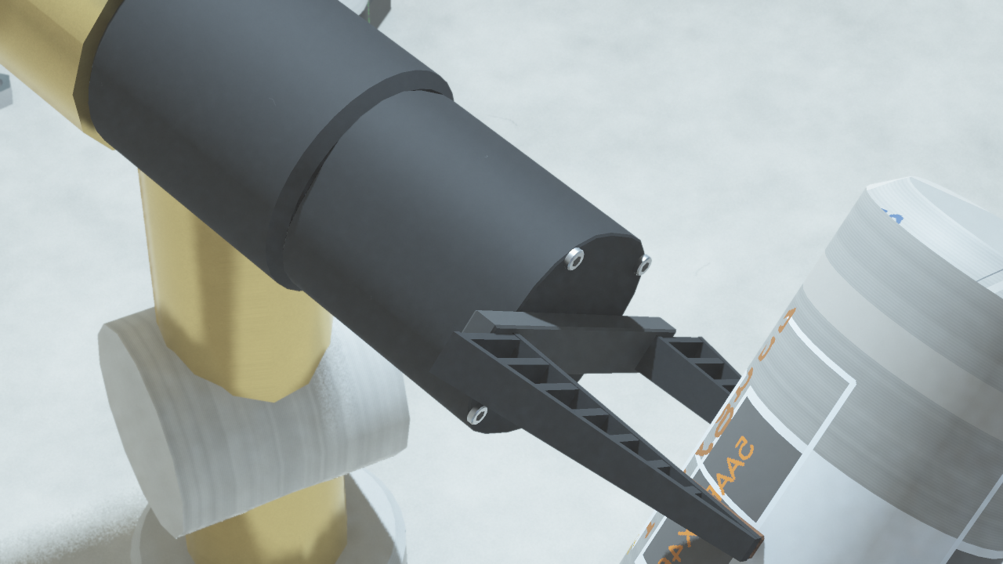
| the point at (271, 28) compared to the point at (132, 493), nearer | The point at (271, 28). |
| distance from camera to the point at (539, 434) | 43.0 cm. |
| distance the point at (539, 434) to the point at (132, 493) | 55.1 cm. |
